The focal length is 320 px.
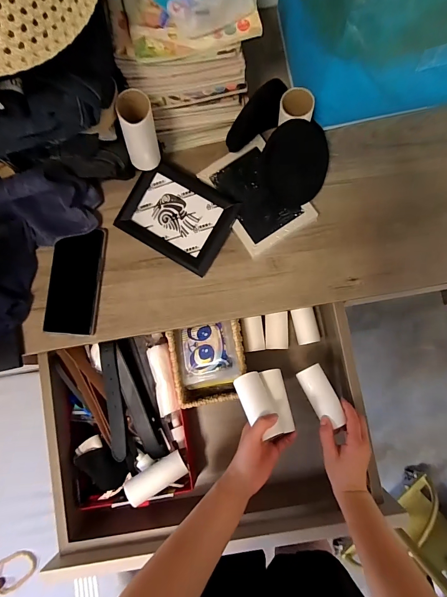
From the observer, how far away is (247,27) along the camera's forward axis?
15.36 inches

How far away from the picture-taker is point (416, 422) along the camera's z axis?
104.2cm

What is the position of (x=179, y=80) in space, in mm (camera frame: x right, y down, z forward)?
(-53, -266, 425)

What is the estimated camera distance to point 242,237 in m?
0.48

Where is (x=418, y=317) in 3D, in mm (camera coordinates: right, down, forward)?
(696, 71, 1101)

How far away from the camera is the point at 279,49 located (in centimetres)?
55.1

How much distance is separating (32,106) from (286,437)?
51.4 cm

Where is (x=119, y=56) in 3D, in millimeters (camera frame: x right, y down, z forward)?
(-116, -271, 395)

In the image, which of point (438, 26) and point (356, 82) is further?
point (356, 82)

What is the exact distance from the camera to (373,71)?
16.42 inches

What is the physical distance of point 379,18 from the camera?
1.168ft

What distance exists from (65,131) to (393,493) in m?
1.30

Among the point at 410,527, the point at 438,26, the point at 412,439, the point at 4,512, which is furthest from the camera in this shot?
the point at 412,439

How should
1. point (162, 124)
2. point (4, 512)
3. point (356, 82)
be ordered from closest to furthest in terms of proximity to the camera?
point (356, 82), point (162, 124), point (4, 512)

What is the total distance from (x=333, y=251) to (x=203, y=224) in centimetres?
19.6

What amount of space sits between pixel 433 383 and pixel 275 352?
771 millimetres

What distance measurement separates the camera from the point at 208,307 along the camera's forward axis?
0.48 meters

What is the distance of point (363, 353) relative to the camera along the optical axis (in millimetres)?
1130

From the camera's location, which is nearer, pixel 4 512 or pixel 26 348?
pixel 26 348

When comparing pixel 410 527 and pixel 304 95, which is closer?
pixel 304 95

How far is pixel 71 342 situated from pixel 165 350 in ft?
0.49

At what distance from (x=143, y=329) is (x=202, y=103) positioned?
322 millimetres

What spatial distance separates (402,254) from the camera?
45.4 cm
